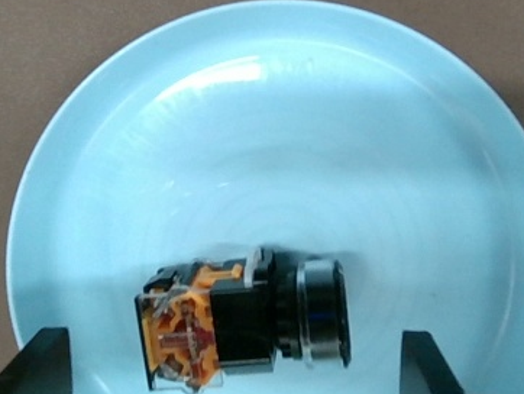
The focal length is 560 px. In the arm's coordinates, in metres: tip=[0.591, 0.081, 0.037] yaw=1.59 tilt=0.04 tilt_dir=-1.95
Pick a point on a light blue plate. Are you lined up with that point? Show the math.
Light blue plate: at (293, 125)
Spot straight below the gripper: (239, 345)
Offset right in the picture ≈ 0.017 m
Offset up in the picture ≈ 0.069 m
Picture right, in the arm's axes = (cos(yaw), sin(yaw)) = (cos(1.59), sin(1.59)) = (-0.019, 1.000)
Picture up, in the arm's axes = (-sin(yaw), cos(yaw)) = (-1.000, -0.019)
Move = offset right × picture right + offset up × picture up = 0.017 × (-0.019, 1.000) + 0.069 × (-1.000, -0.019) = (-0.069, 0.016) m
Target = tip + move = (0.591, 0.081) + (-0.069, 0.016) = (0.522, 0.097) m
Length of the move = √((-0.069)² + 0.016²) = 0.071 m
Lined up (within 0.02 m)? 0.071 ≥ 0.02, so no
